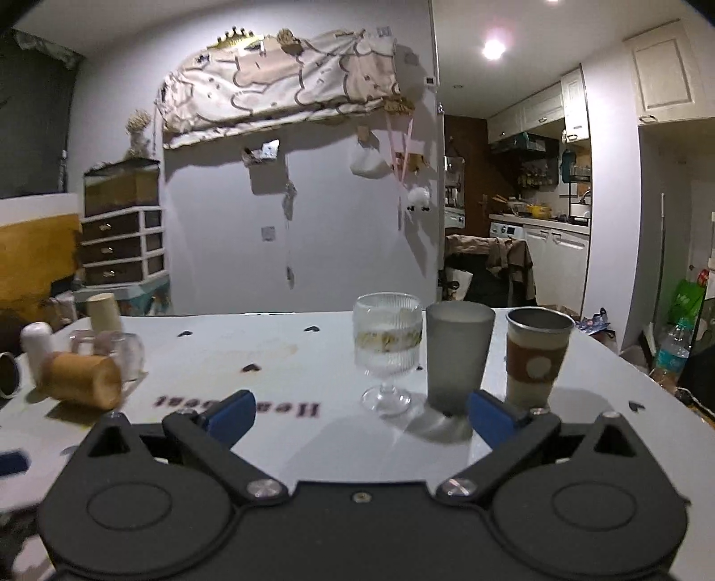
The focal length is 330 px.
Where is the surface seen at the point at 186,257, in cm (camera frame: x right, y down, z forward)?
(-74.1, -21.9, 122.7)

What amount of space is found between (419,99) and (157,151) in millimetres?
1085

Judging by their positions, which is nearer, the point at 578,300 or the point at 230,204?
the point at 230,204

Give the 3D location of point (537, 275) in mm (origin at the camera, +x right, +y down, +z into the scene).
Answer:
(1311, -262, 2279)

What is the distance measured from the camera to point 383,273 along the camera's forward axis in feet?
4.192

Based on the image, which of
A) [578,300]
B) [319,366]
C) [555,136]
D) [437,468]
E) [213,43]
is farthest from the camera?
[555,136]

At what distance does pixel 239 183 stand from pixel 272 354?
3.022ft

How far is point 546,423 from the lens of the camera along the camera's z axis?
0.079 metres

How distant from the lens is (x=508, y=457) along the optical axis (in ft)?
0.216

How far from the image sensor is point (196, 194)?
45.42 inches

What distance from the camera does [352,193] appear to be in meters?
1.186

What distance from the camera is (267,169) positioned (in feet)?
3.746

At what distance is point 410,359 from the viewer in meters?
0.337

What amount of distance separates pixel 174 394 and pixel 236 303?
3.151 ft

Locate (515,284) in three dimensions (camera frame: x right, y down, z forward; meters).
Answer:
(0.660, -0.114, 1.359)

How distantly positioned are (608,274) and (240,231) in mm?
1845

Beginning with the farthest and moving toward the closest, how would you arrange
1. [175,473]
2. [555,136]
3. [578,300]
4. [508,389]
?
1. [555,136]
2. [578,300]
3. [508,389]
4. [175,473]

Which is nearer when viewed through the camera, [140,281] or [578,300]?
[140,281]

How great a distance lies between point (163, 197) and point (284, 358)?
1109 millimetres

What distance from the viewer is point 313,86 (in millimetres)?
1020

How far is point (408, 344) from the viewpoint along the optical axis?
1.073 feet

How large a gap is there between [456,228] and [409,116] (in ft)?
7.756
